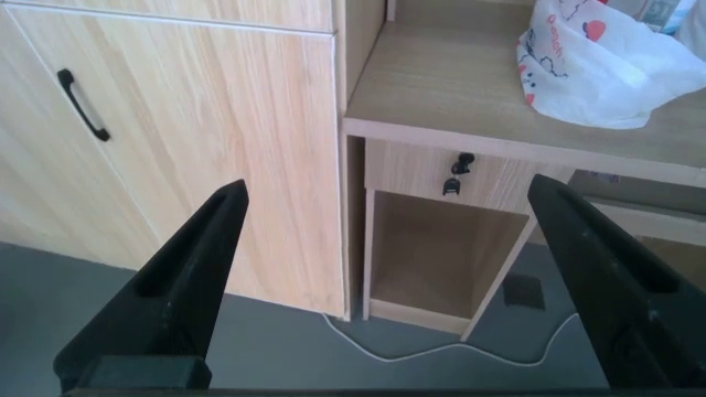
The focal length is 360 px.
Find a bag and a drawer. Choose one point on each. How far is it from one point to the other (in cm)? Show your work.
Bag: pixel (607, 70), depth ≈ 41.8 cm
Drawer: pixel (408, 169), depth ≈ 54.1 cm
Gap in the image plane ≈ 23.9 cm
Depth gap = 54.1 - 41.8 = 12.3 cm
Straight-line distance = √(gap in the image plane² + depth gap²) = √(23.9² + 12.3²) = 26.9 cm
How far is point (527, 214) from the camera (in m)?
0.559
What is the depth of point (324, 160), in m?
0.548
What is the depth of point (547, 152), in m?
0.453
